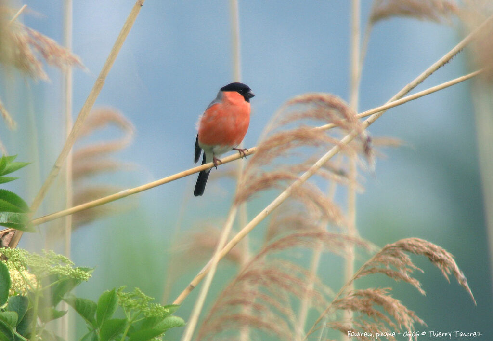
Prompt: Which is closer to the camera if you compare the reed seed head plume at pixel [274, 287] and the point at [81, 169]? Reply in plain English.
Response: The reed seed head plume at pixel [274, 287], it seems.

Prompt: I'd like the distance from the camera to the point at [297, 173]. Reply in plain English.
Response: Somewhere near 91.7 centimeters.

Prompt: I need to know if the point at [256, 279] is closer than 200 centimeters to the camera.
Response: yes

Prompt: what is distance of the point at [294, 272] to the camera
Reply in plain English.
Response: Its depth is about 90.8 centimeters.

